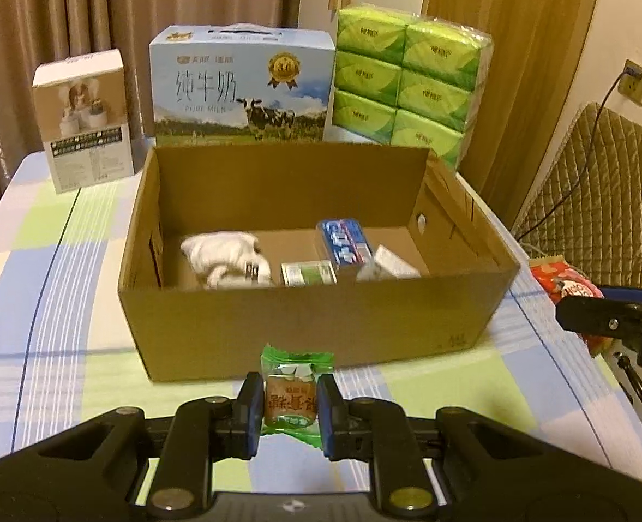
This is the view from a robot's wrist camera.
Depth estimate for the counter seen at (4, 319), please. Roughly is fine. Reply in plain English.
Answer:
I'd estimate 0.36 m.
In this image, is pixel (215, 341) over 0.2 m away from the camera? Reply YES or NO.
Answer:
YES
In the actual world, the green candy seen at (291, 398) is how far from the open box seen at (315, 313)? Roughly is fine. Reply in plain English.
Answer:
Straight line: 0.18 m.
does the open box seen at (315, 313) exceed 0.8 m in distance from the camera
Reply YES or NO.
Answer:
NO
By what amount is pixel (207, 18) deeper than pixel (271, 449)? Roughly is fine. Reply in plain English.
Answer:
I'd say 0.90 m.
